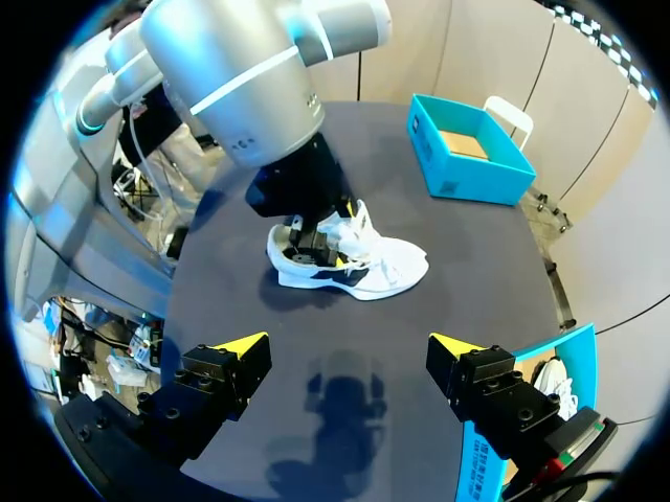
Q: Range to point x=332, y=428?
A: ~29.6 cm
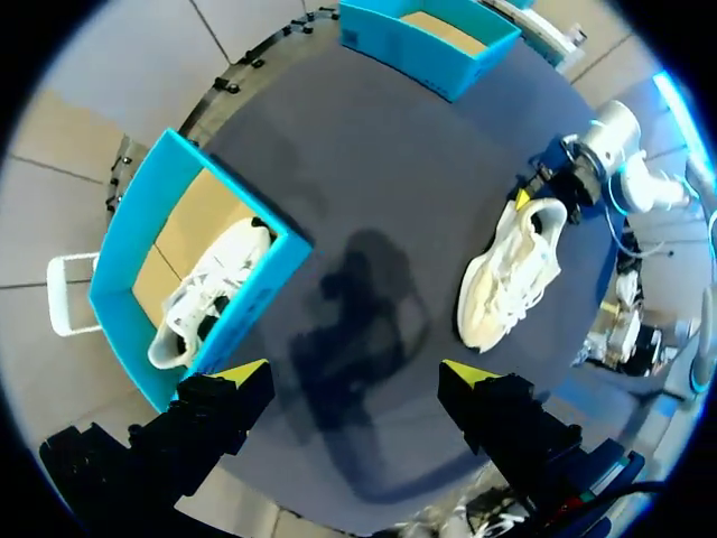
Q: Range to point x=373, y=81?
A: ~36.6 cm
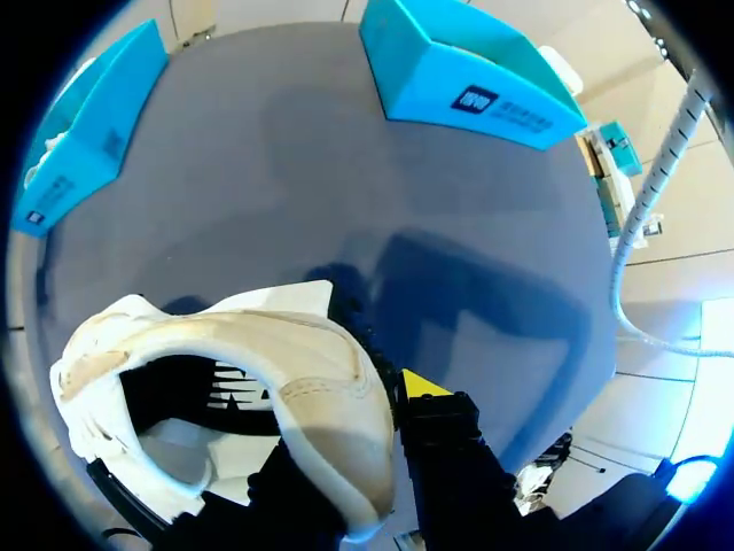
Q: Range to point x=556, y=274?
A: ~35.7 cm
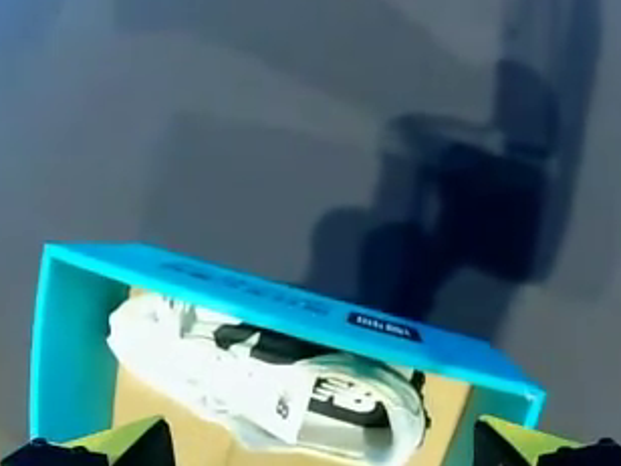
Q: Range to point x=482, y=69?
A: ~37.7 cm
